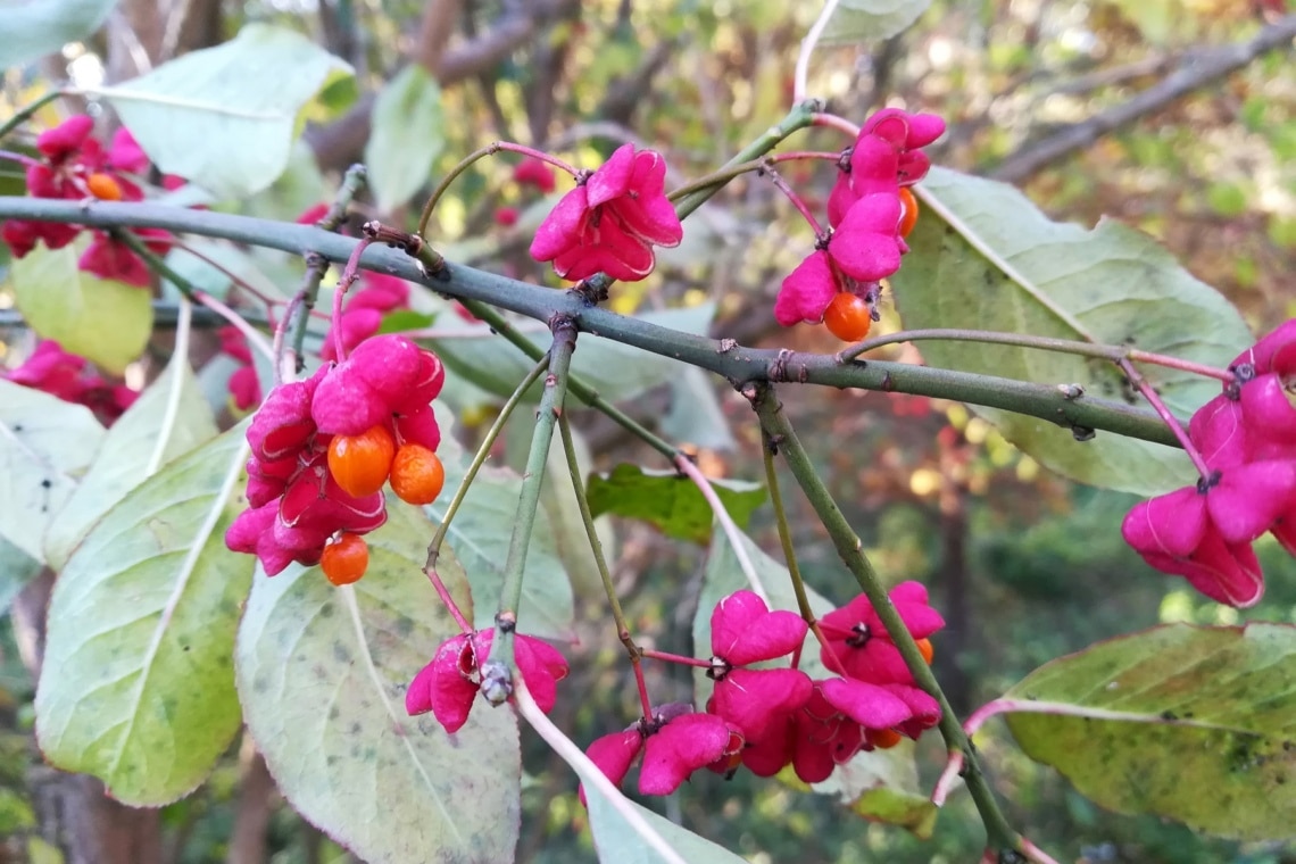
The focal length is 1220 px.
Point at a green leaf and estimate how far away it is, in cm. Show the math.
Position in the image: (149, 633)
Edges: (113, 795), (196, 449)
Size in the image = √((196 − 113)² + (795 − 449)²) = 356 px
Physical size ≈ 4.6 cm
Depth = focal length × physical size / size in the image = 1220 × 4.6 / 356 = 15.8 cm
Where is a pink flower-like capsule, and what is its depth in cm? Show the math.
Position in the image: (465, 676)
Edges: (406, 692), (565, 659)
Size in the image = √((565 − 406)² + (692 − 659)²) = 162 px
Physical size ≈ 1.6 cm
Depth = focal length × physical size / size in the image = 1220 × 1.6 / 162 = 12.0 cm
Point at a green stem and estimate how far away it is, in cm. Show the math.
Position in the image: (1036, 343)
Edges: (841, 351), (1230, 374)
Size in the image = √((1230 − 841)² + (374 − 351)²) = 390 px
Physical size ≈ 3.9 cm
Depth = focal length × physical size / size in the image = 1220 × 3.9 / 390 = 12.2 cm
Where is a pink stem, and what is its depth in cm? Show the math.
Position in the image: (341, 295)
Edges: (339, 362), (362, 238)
Size in the image = √((362 − 339)² + (362 − 238)²) = 126 px
Physical size ≈ 1.3 cm
Depth = focal length × physical size / size in the image = 1220 × 1.3 / 126 = 12.6 cm
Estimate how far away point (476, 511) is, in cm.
18.8
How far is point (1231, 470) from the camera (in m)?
0.12
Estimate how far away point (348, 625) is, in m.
0.15
